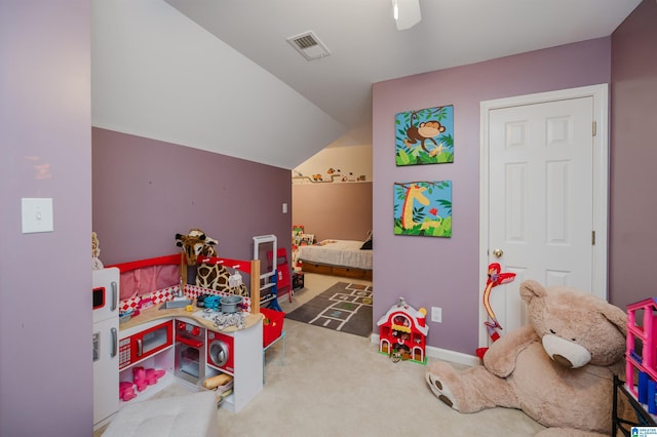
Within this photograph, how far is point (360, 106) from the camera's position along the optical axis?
3.38 metres

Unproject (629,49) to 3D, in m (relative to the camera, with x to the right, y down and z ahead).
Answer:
(1.96, -1.10, 1.75)

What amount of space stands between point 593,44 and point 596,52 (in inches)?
2.6

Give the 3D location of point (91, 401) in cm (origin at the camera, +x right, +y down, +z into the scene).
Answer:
(-100, 77, 114)

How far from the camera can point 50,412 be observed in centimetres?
103

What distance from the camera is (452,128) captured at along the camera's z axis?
7.83 ft

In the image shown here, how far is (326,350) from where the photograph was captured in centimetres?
258

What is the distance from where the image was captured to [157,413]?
3.99 ft

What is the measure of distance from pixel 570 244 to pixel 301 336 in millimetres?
2525

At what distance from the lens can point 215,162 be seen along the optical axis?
2.92 meters

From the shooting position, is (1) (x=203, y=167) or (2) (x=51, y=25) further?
(1) (x=203, y=167)

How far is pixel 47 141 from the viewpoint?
39.6 inches

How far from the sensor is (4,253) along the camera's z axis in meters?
0.92

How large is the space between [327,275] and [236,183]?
3.04 meters

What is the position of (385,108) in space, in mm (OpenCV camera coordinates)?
(565, -1094, 2672)

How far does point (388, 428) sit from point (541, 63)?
289 cm

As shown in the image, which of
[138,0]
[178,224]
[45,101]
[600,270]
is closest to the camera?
[45,101]

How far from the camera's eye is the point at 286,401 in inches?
73.5

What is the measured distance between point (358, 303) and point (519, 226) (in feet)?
7.63

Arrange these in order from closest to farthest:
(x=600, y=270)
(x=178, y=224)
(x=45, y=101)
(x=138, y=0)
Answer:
(x=45, y=101), (x=138, y=0), (x=600, y=270), (x=178, y=224)

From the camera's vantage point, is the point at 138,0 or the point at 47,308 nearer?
the point at 47,308

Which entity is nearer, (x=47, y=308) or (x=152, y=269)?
(x=47, y=308)

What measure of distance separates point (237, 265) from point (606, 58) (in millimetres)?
3182
